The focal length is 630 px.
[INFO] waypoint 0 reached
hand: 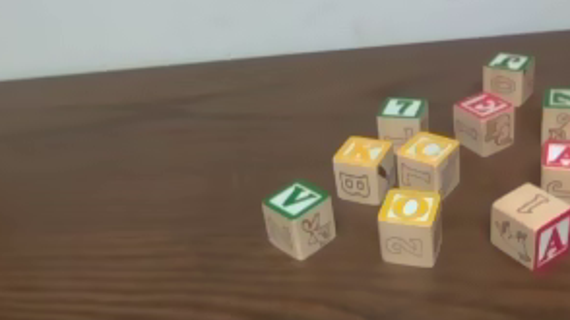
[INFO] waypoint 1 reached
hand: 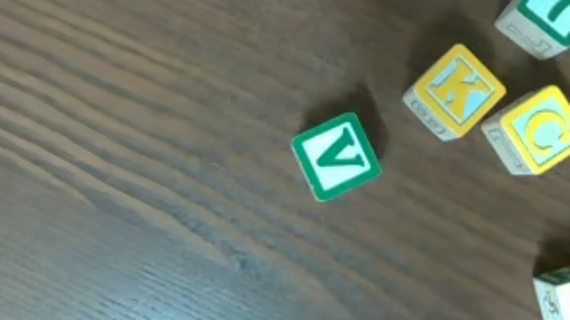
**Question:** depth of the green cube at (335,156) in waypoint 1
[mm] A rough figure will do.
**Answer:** 269

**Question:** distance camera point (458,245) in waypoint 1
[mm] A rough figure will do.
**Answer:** 297

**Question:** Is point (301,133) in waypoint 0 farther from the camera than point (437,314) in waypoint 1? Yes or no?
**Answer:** Yes.

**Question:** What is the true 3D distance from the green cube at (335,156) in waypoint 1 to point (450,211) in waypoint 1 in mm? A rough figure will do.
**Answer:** 69

